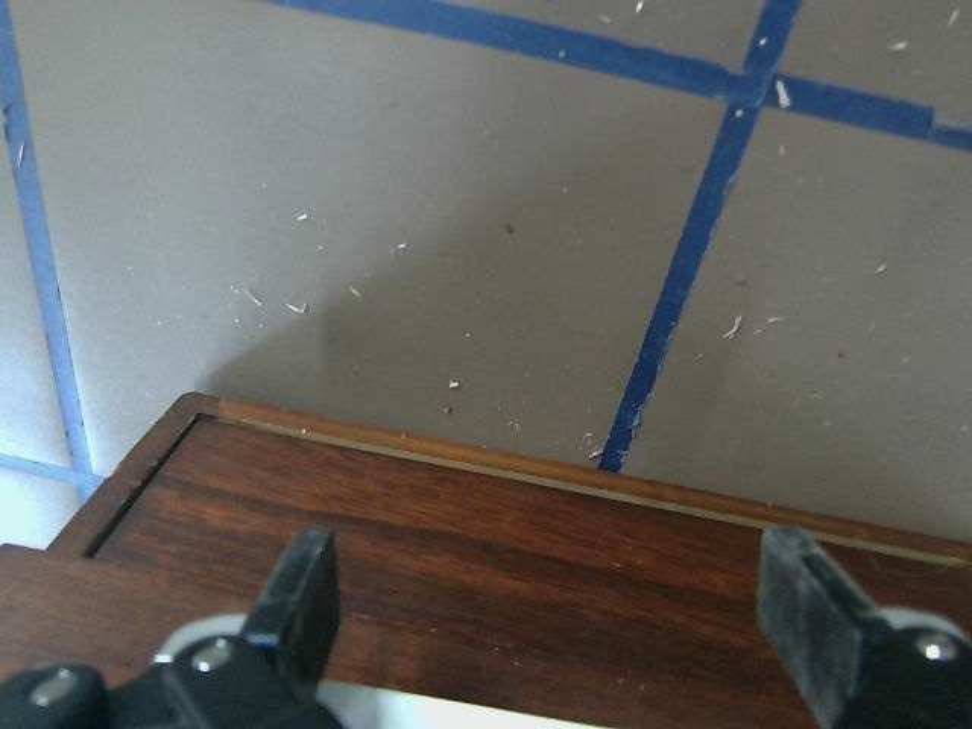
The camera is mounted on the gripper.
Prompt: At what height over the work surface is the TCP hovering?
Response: Around 11.6 cm

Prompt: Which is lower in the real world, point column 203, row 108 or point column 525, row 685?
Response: Point column 203, row 108

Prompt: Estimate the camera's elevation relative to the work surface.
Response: Around 22.8 cm

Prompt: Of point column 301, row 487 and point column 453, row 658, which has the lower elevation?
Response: Point column 301, row 487

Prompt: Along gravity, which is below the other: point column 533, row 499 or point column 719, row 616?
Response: Point column 533, row 499

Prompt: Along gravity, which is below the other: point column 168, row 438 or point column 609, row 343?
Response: Point column 609, row 343

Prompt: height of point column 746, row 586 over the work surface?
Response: Around 4.7 cm

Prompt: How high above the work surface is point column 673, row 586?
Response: Around 5.4 cm

